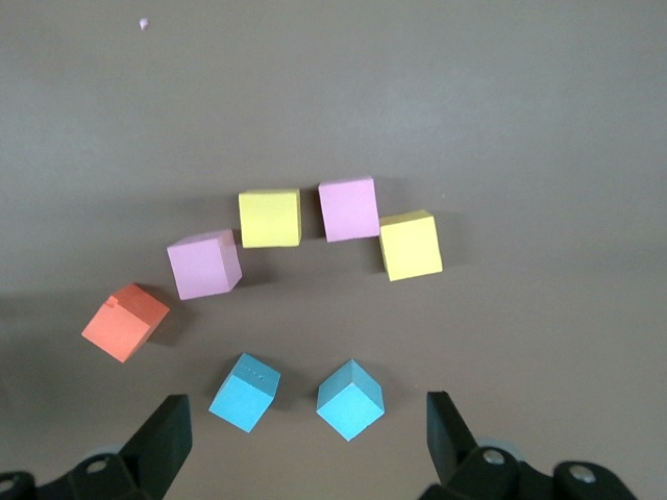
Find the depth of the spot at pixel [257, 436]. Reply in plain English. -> Relative to the camera, the spot at pixel [257, 436] sits at a depth of 56.8 cm.
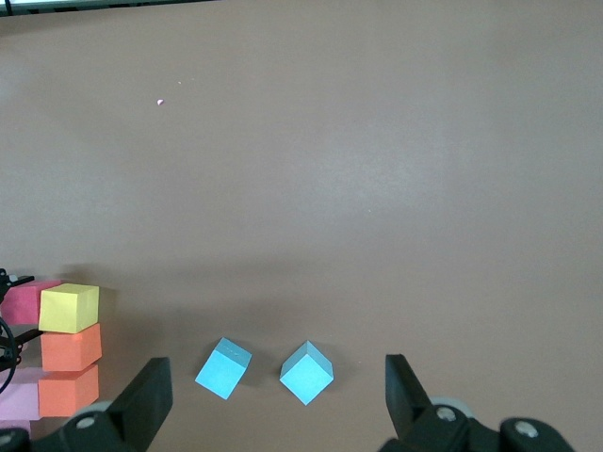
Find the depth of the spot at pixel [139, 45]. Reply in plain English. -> Relative to the camera, the spot at pixel [139, 45] sits at a depth of 60.4 cm.
